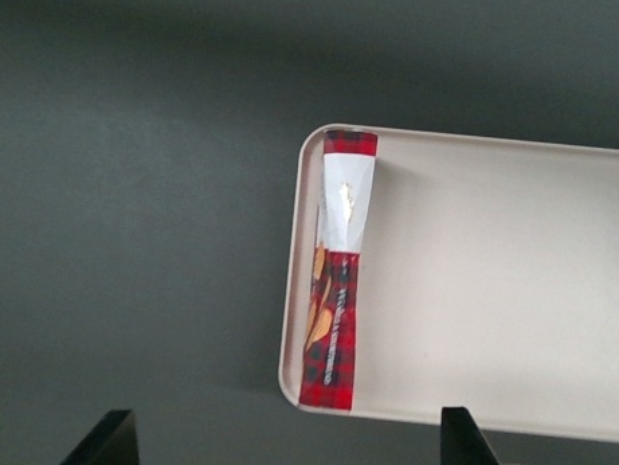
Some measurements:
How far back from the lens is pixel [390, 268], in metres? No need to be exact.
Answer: Around 0.48 metres.
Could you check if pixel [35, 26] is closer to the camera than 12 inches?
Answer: No.
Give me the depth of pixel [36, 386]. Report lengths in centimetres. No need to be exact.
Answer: Around 50 centimetres.
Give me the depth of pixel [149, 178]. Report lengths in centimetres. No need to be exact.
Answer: Roughly 50 centimetres.
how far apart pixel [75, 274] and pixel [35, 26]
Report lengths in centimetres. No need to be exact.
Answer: Around 24 centimetres.
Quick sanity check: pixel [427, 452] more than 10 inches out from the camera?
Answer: Yes.
